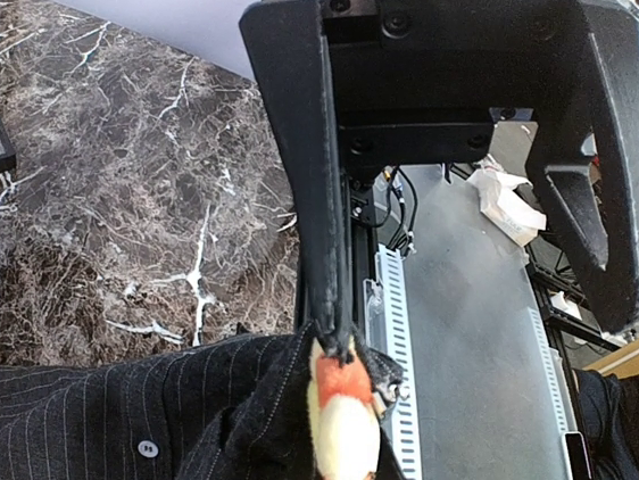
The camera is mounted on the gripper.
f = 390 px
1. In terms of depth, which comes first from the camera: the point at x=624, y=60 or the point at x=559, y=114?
Looking at the point at x=624, y=60 and the point at x=559, y=114, the camera sits closer to the point at x=624, y=60.
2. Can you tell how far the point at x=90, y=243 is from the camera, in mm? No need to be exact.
Judging by eye, the point at x=90, y=243 is 329 mm from the camera.
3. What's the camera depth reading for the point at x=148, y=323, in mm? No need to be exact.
The camera is separated from the point at x=148, y=323 by 320 mm.
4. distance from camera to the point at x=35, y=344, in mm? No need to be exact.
The distance between the lens and the point at x=35, y=344 is 252 mm.
